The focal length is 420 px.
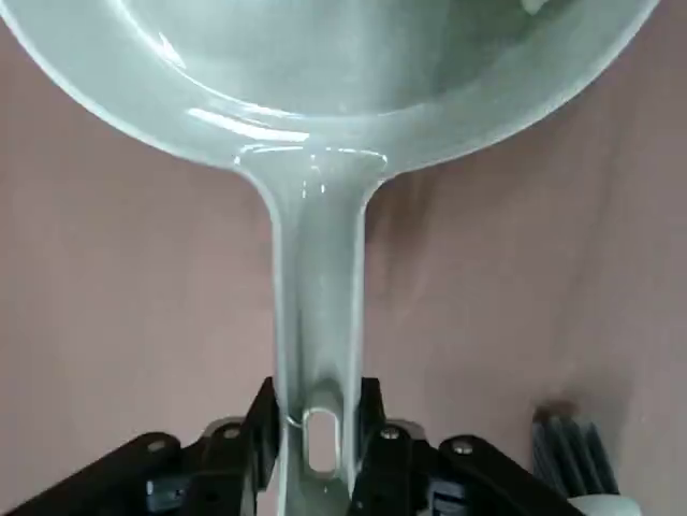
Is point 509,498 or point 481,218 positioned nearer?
point 509,498

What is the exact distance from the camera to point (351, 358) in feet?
0.465

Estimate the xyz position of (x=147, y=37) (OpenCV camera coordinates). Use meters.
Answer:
(-0.075, -0.086, 0.157)

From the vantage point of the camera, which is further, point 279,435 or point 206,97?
point 206,97

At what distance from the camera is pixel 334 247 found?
14.2 cm

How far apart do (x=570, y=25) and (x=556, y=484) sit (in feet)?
0.710

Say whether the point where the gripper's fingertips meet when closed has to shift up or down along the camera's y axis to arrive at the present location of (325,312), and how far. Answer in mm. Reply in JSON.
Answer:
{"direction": "up", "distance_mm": 34}

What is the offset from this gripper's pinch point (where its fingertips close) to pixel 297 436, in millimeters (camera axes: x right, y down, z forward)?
(-8, 8, -16)

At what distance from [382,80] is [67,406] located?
280mm

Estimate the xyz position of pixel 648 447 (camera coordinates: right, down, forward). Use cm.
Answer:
(18.4, 11.1, 25.0)

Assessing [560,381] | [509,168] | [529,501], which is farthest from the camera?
[560,381]

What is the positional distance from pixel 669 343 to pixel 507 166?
0.136 metres

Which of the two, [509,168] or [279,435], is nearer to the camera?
[279,435]

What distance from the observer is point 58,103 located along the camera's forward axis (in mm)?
193

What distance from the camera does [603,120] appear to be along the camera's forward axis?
0.180m

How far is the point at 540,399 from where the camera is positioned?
24.1cm

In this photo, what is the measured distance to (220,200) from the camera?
206 mm

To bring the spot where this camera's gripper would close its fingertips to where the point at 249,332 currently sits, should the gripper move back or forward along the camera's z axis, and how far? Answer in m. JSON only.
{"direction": "forward", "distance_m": 0.081}

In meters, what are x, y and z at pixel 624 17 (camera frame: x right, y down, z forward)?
(0.083, -0.073, 0.123)

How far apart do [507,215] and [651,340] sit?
109 millimetres

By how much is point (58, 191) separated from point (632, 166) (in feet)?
0.910

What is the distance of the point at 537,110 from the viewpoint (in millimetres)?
127

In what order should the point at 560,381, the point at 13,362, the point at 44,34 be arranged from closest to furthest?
the point at 44,34 → the point at 560,381 → the point at 13,362

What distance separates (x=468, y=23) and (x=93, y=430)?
321mm

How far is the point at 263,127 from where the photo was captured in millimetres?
158

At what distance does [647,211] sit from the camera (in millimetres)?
194

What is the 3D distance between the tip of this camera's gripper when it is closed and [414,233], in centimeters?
9.3
